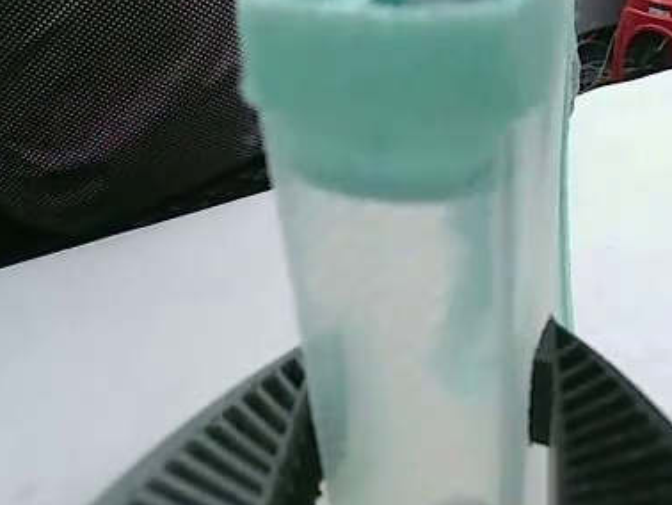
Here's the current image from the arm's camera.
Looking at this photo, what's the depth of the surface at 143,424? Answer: Approximately 353 mm.
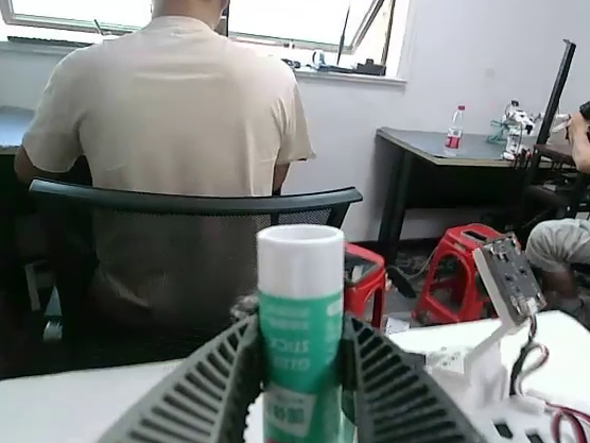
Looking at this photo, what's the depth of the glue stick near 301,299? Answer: Approximately 107 mm.
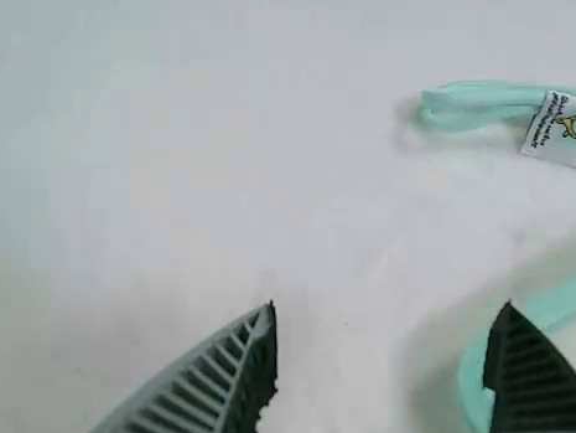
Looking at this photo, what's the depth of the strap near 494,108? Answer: Approximately 231 mm.
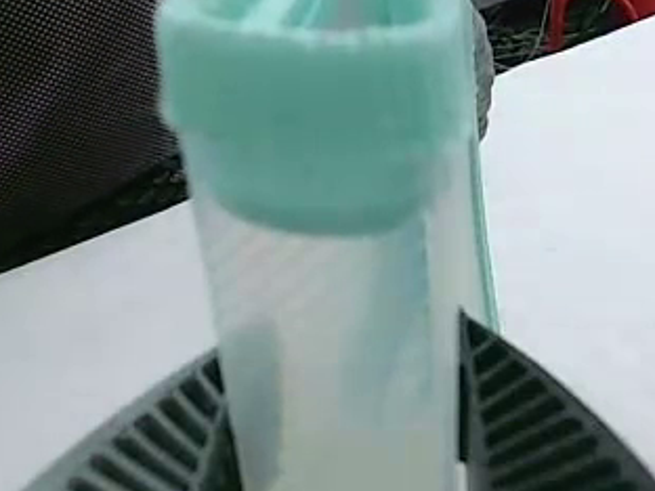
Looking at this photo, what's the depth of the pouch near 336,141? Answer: Approximately 83 mm.
